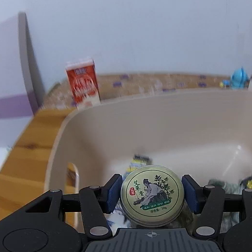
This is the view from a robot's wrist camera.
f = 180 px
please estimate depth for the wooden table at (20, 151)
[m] About 0.358m from the camera.
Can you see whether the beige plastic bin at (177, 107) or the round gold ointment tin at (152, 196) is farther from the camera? The beige plastic bin is further.
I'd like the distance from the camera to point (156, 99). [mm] Roughly 235mm.
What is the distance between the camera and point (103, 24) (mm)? Looks like 491mm.
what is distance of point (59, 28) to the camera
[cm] 50.9cm from the camera.
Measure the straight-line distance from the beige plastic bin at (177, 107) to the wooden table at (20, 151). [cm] Straight line: 34.4cm.
